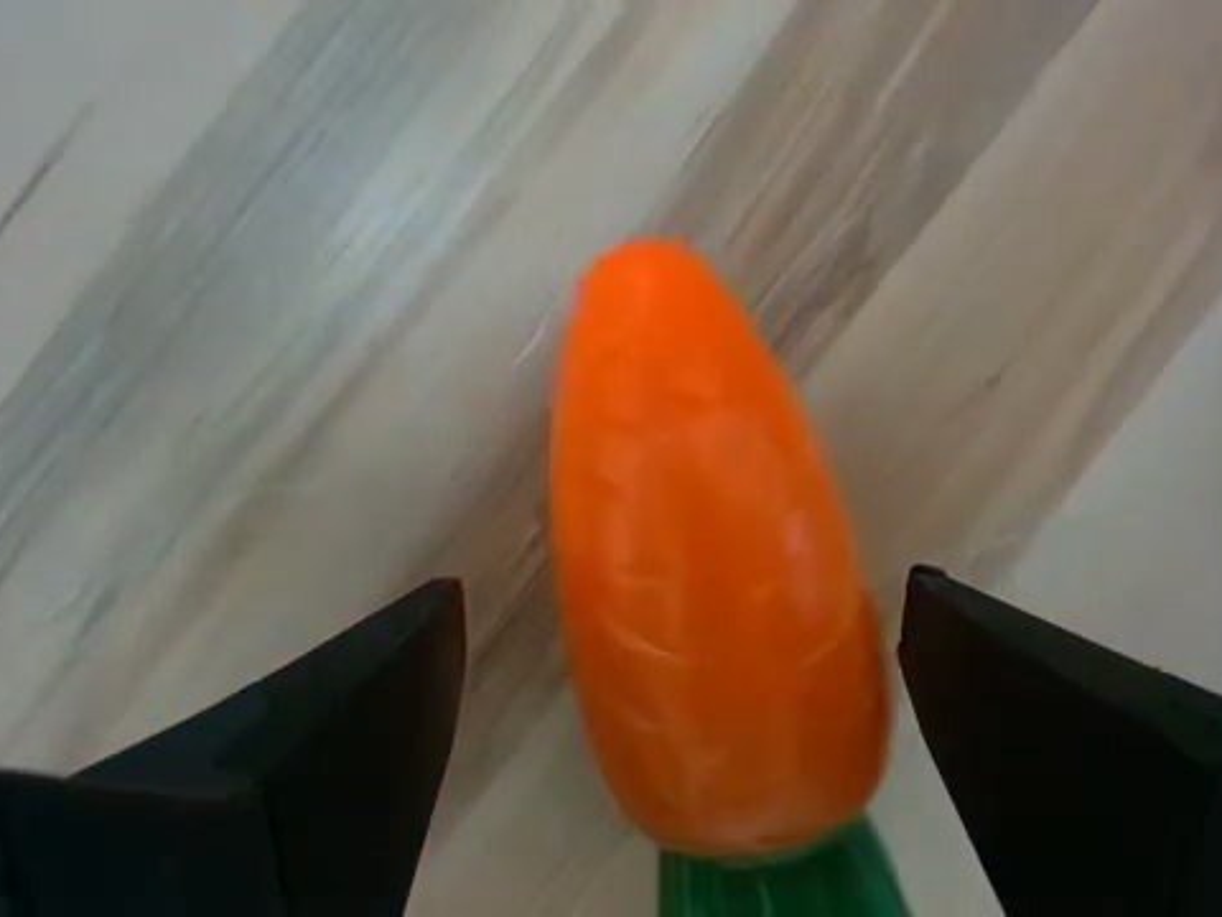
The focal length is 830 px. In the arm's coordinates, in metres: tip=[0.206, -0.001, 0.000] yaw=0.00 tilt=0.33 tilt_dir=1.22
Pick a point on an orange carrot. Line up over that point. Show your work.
Orange carrot: pixel (709, 561)
Going straight down, the gripper lands at: (677, 611)
Gap right in the picture ≈ 0.000 m
Gap up in the picture ≈ 0.009 m
Picture right, in the arm's axes = (cos(yaw), sin(yaw)) = (cos(0.00), sin(0.00)) = (1.000, 0.000)
Picture up, in the arm's axes = (-sin(yaw), cos(yaw)) = (0.000, 1.000)
Move = gap right × picture right + gap up × picture up = 0.000 × (1.000, 0.000) + 0.009 × (0.000, 1.000) = (0.000, 0.009) m
New position = tip + move = (0.206, -0.001) + (0.000, 0.009) = (0.206, 0.008) m
Distance to move = √(0.000² + 0.009²) = 0.009 m
Lined up before the move (within 0.02 m)? 0.009 < 0.02, so yes
